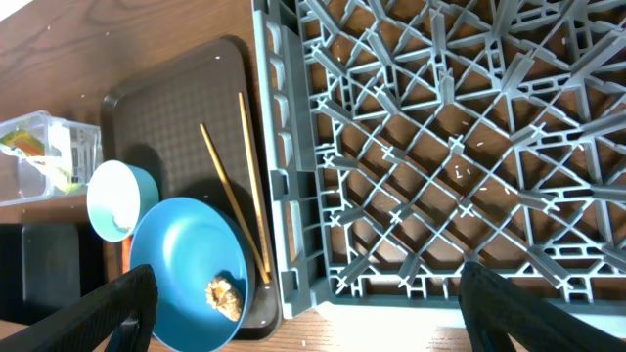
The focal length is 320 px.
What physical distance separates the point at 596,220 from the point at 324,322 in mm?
291

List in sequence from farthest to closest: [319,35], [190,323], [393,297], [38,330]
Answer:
[190,323], [319,35], [393,297], [38,330]

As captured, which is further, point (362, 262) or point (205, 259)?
point (205, 259)

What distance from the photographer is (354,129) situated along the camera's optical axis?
36.4 centimetres

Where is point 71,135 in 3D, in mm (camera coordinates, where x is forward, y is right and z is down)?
(489, -370, -60)

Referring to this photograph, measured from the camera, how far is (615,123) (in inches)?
8.67

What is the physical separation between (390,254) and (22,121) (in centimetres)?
57.7

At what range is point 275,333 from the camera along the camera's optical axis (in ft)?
1.346

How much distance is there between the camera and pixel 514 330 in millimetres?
69

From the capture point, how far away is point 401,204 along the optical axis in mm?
290

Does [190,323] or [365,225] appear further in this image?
[190,323]

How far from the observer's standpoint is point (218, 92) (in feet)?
1.467

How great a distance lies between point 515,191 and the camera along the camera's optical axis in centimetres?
29.0

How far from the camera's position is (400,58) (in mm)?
334

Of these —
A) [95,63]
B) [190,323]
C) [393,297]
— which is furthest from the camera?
[95,63]

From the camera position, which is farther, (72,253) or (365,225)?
(72,253)

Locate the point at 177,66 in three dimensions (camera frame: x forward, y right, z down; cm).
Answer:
(47.5, -19.9, -16.3)

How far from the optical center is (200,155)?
459 mm

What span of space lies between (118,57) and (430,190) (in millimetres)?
544

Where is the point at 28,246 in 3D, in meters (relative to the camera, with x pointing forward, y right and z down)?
(0.637, -0.570, 0.148)

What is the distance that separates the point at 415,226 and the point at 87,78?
0.612 m

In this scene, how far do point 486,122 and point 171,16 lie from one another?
0.471 m

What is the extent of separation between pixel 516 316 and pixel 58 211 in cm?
75.3
